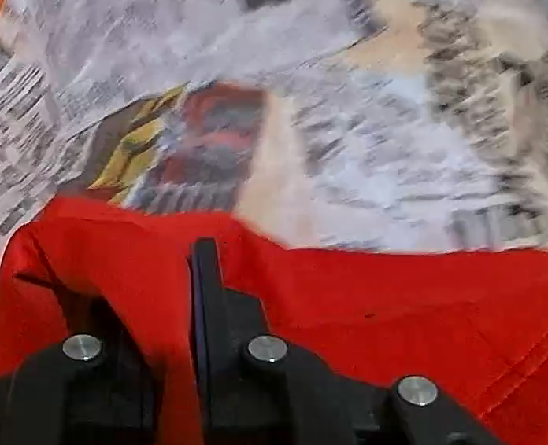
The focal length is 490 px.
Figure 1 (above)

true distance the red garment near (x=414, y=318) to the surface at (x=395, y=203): 0.11 metres
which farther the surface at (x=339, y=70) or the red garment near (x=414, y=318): the surface at (x=339, y=70)
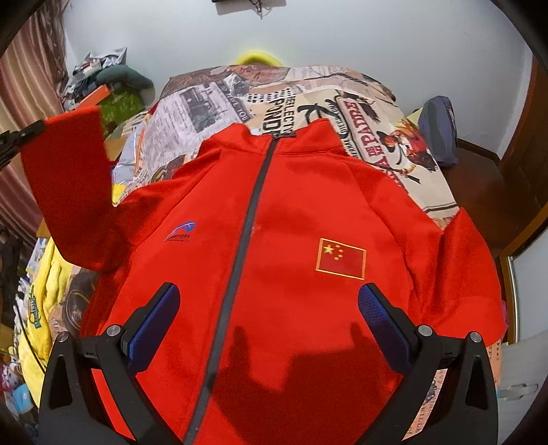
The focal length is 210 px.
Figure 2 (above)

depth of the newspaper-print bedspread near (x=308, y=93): 0.42 metres
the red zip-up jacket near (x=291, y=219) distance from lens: 0.24 metres
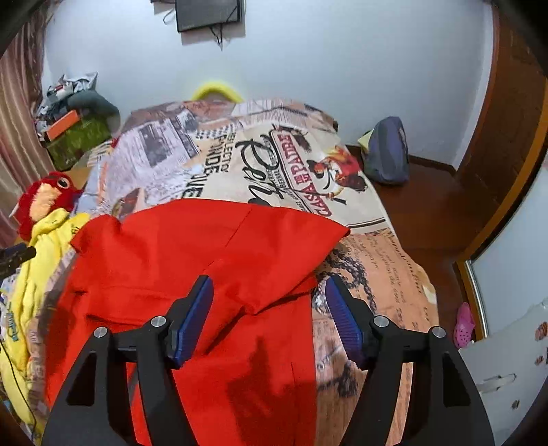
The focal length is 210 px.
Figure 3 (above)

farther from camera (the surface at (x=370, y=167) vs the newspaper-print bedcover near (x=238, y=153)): the surface at (x=370, y=167)
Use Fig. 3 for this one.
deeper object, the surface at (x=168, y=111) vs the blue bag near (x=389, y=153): the blue bag near (x=389, y=153)
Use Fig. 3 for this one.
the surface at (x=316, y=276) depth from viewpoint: 0.29 metres
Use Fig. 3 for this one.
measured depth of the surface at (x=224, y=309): 0.22 metres
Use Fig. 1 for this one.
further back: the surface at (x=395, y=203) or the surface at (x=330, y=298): the surface at (x=395, y=203)
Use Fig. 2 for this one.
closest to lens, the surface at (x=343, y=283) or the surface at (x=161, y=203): the surface at (x=343, y=283)
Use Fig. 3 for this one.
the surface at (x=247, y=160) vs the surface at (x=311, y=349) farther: the surface at (x=247, y=160)
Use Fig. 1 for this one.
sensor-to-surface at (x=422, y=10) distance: 0.43 metres
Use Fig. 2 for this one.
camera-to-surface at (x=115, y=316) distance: 0.21 metres
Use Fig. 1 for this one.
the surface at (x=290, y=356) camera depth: 0.08 metres
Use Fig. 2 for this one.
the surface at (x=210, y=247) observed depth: 0.24 metres
